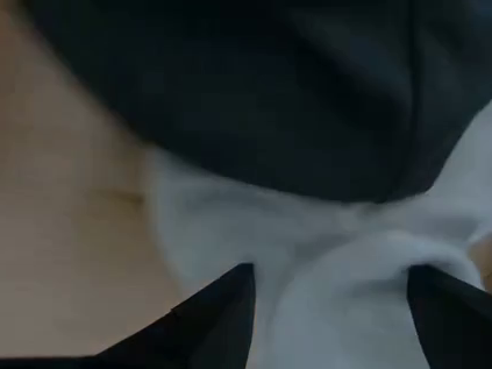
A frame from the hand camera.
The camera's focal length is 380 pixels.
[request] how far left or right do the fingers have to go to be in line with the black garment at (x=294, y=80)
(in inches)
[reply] 0.4 inches to the left
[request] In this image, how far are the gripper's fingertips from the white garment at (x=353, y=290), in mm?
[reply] 9 millimetres
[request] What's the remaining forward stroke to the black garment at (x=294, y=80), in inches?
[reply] 0.3 inches
